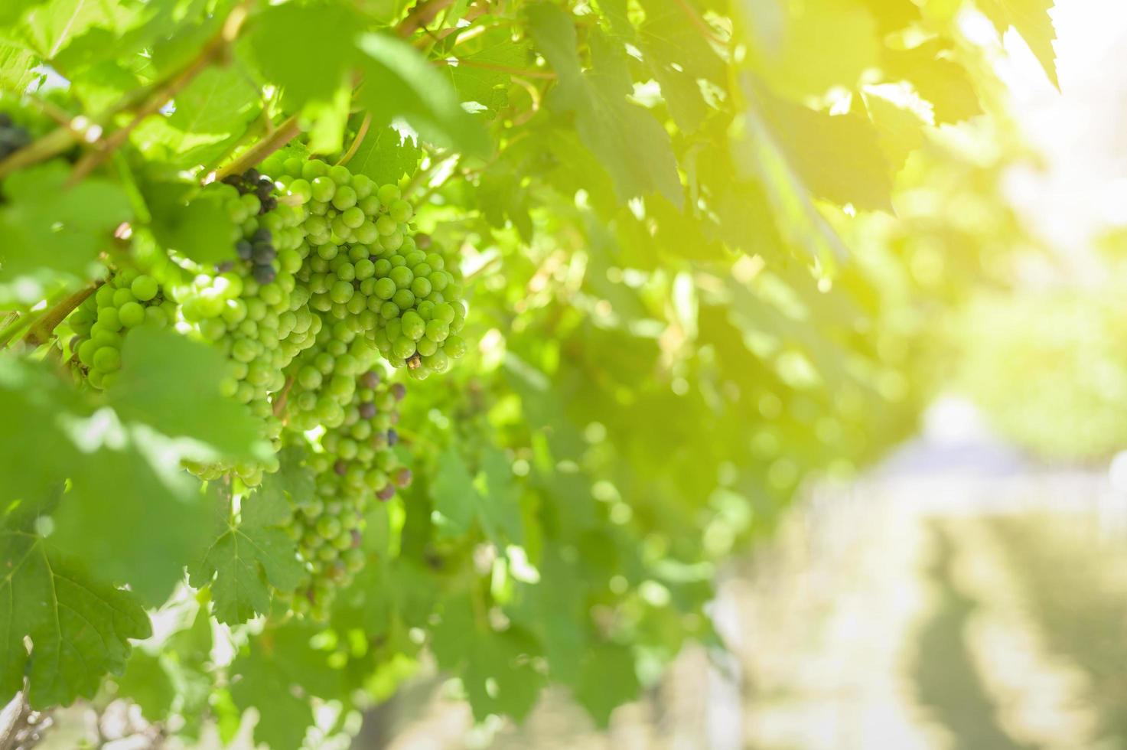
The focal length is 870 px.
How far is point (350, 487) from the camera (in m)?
0.766
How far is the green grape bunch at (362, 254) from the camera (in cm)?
59.5
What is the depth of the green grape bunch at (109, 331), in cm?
51.3
